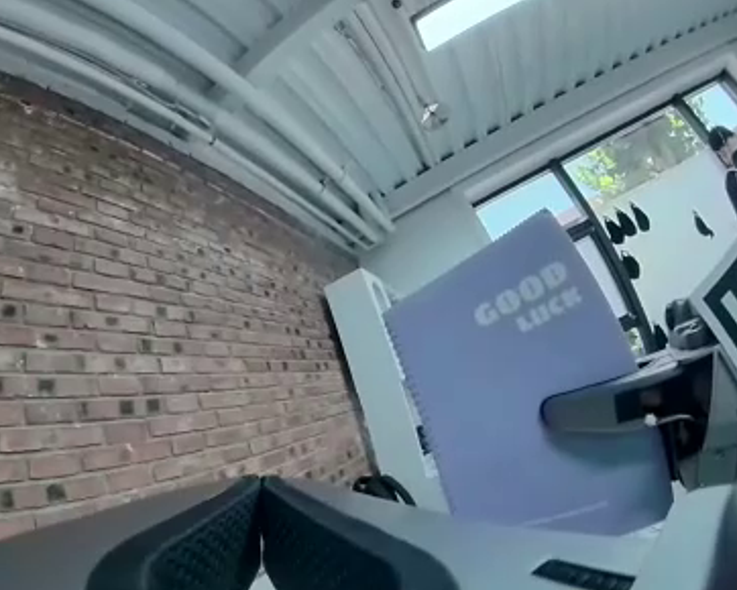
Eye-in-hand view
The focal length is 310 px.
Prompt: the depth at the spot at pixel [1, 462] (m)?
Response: 0.24 meters, roughly.

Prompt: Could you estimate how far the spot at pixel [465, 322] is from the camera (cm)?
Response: Around 27 centimeters.

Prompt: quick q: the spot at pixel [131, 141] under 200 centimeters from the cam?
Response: yes

